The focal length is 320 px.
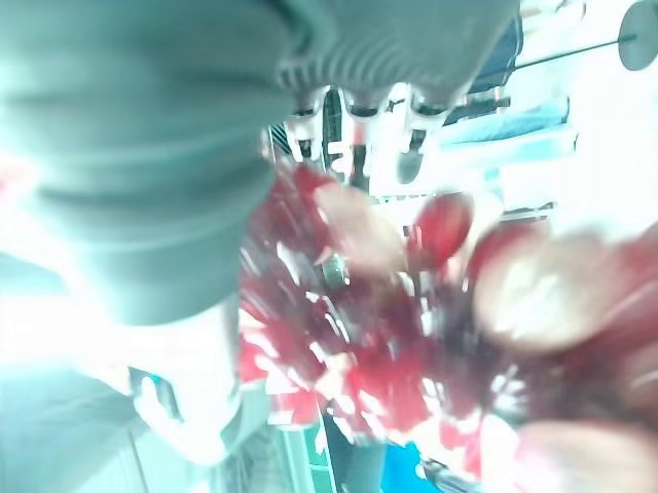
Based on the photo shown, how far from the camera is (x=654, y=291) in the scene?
0.374 feet

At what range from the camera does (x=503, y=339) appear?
0.141 meters

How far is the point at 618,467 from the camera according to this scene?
0.110 meters

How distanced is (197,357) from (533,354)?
14.6 cm

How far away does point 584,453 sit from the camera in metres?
0.116

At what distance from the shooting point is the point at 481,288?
0.147 m

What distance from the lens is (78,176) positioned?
0.095 m

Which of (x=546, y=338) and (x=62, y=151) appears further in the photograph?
(x=546, y=338)

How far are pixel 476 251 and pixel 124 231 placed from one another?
0.478ft

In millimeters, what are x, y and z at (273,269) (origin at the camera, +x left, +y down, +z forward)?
(20, 4, 167)

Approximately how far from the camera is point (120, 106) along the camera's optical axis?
0.279 ft

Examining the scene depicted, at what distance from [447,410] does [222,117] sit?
6.09 inches

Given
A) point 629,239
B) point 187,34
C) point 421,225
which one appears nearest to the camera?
point 187,34

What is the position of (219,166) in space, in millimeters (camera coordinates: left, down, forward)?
(34, -34, 116)

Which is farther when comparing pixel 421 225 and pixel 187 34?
pixel 421 225

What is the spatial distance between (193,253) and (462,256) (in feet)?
0.400

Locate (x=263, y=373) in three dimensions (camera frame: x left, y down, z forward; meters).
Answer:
(0.028, 0.063, 0.183)

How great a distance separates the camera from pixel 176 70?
85mm

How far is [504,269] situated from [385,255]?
53 mm

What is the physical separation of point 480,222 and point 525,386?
0.241 ft

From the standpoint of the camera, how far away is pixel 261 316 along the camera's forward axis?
0.554 ft

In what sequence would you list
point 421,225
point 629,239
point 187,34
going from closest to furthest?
point 187,34 → point 629,239 → point 421,225

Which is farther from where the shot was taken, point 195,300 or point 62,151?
point 195,300
